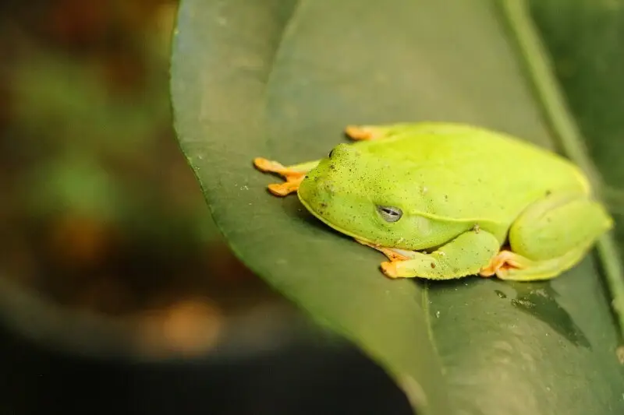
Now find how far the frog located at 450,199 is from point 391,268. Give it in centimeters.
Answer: 2.5
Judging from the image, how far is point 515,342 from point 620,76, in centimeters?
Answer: 7.3
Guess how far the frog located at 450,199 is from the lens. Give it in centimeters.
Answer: 16.5
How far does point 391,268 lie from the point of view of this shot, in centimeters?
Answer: 14.6
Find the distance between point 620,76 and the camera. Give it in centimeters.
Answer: 19.1
